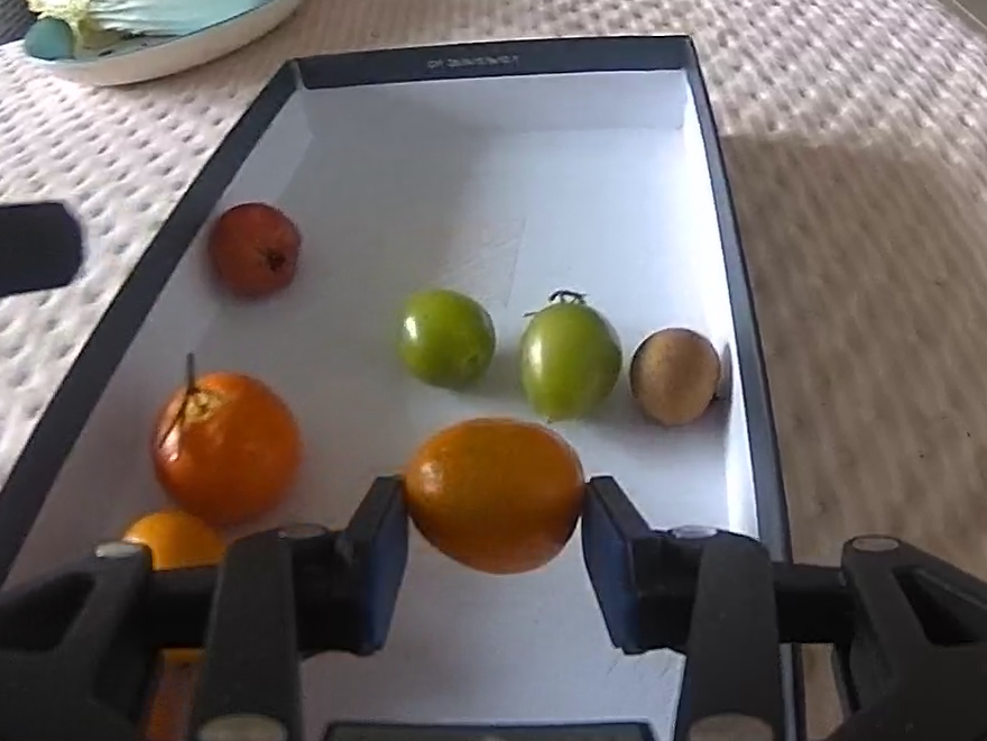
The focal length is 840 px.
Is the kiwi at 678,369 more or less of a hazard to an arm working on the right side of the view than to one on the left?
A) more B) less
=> A)
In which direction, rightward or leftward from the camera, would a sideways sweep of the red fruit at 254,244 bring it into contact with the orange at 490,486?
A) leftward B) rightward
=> B)
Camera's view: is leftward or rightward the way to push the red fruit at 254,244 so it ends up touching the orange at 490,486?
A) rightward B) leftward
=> A)
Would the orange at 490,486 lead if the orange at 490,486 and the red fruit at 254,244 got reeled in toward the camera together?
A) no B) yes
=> B)
